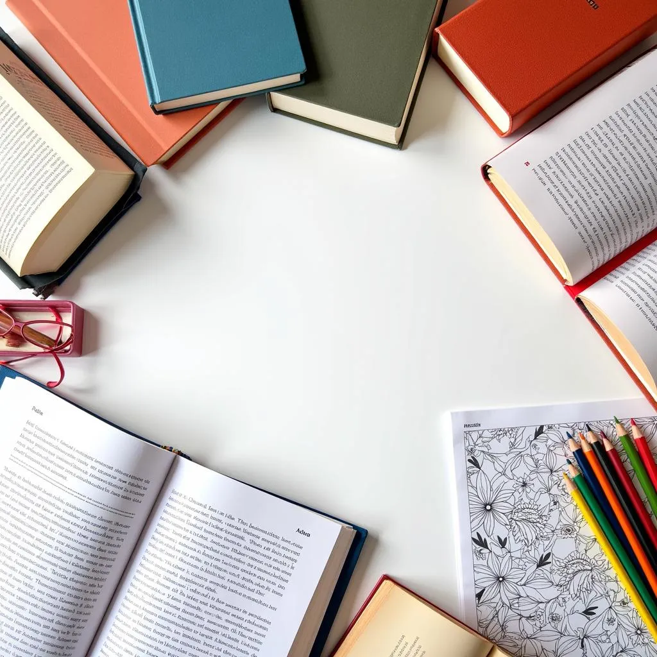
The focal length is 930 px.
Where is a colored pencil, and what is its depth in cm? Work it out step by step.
Position in the image: (598, 492)
Edge pixels: (566, 433), (638, 566)
Apparent span = √((638 − 566)² + (566 − 433)²) = 151 px
Actual span ≈ 10.5 cm
Distance = focal length × actual span ÷ apparent span = 930 × 10.5 ÷ 151 = 64.7 cm
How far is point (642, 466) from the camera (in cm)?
64.6
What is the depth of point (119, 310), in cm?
69.7
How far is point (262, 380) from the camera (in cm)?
68.2
